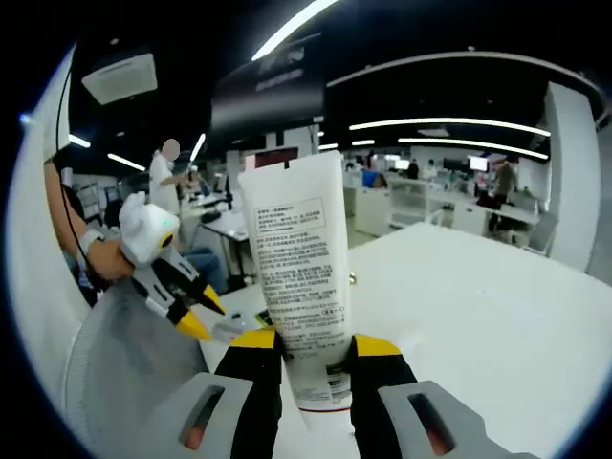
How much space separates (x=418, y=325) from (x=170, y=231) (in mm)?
447

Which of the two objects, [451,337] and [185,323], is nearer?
[185,323]

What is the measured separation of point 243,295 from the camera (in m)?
0.480

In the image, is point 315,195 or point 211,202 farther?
point 211,202

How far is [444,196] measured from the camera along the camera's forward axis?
2.347 metres

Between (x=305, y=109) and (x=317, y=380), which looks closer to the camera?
(x=317, y=380)

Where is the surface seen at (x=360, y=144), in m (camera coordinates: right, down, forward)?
(1.092, -2.453, 4.754)

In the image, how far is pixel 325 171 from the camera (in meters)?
0.084

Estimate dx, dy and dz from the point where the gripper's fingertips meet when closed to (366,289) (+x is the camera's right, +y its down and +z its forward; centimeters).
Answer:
(11.0, 7.0, 36.5)

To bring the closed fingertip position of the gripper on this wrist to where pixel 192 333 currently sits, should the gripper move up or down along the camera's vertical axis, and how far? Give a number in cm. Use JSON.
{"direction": "down", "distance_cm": 6.4}

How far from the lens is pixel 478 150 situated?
336.3 cm

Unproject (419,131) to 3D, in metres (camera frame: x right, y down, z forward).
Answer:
(2.440, -2.630, 3.971)

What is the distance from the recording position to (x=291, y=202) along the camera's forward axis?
85 millimetres

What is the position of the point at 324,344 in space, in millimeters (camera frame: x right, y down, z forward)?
(3, 51, 89)

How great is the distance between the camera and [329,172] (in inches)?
3.32

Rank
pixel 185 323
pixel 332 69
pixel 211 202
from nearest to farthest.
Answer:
pixel 185 323 < pixel 211 202 < pixel 332 69

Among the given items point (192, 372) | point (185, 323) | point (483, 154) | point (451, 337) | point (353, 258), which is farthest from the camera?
point (483, 154)

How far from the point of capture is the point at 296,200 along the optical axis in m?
0.084

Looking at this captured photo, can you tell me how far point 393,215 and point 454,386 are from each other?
198.3 centimetres

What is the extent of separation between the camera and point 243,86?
60.1 centimetres

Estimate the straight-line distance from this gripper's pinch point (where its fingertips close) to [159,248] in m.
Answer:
0.217

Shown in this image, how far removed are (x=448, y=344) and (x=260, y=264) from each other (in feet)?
1.244

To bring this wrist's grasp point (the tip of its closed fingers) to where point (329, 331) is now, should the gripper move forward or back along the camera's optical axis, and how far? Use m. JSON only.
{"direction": "back", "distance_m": 0.038}

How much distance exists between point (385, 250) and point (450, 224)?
6.129 feet

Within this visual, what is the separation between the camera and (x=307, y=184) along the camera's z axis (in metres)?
0.084

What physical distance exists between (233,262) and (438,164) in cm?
485.8

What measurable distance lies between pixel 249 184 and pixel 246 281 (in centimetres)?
170.9
